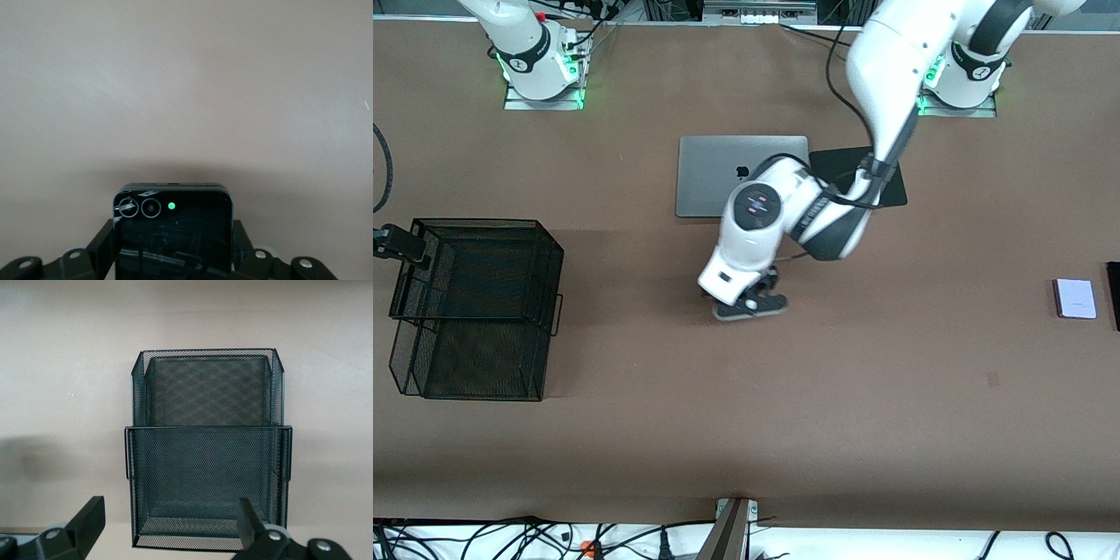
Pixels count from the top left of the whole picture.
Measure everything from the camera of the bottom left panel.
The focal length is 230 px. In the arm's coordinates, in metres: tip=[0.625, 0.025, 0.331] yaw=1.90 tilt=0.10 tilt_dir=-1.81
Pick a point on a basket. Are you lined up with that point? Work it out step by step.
Basket: pixel (207, 427)
Going straight down, the gripper lands at: (195, 438)
Gap right in the picture: about 0.027 m
Gap up in the picture: about 0.037 m
Picture right, in the arm's axes = (cos(yaw), sin(yaw)) = (cos(1.90), sin(1.90)) = (-0.323, 0.946)
Picture up, in the arm's axes = (-sin(yaw), cos(yaw)) = (-0.946, -0.323)
Move = gap right * picture right + gap up * picture up = 0.027 * (-0.323, 0.946) + 0.037 * (-0.946, -0.323) = (-0.044, 0.014) m
Target = tip + move = (0.625, 0.025) + (-0.044, 0.014) = (0.581, 0.039) m
Distance to move = sqrt((-0.044)^2 + 0.014^2) = 0.046 m
Lined up (within 0.02 m)? 0.046 >= 0.02, so no
